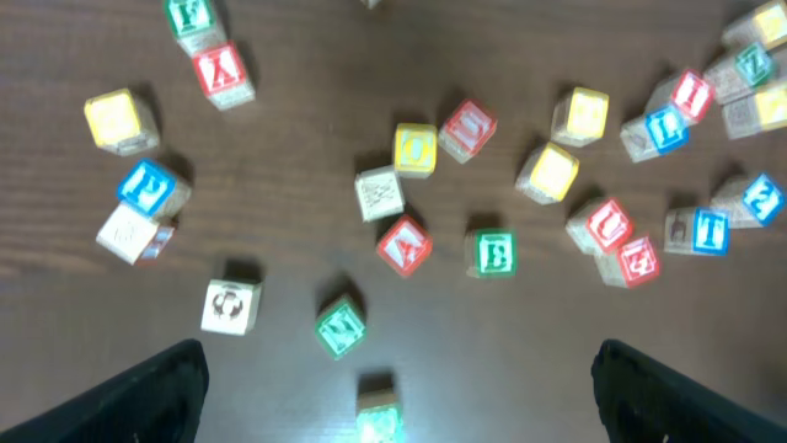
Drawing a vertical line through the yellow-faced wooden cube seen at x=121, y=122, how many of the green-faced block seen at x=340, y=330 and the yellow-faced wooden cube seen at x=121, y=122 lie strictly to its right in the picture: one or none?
One.

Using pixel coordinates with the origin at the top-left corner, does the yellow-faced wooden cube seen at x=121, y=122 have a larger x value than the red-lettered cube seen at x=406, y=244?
No.

